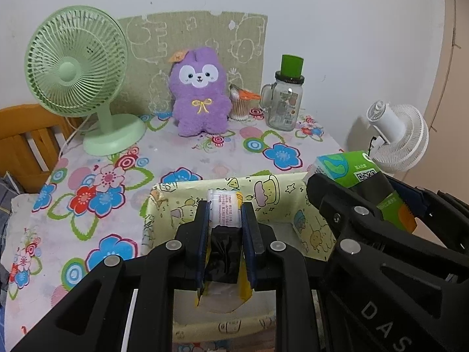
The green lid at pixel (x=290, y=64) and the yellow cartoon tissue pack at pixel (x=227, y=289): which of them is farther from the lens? the green lid
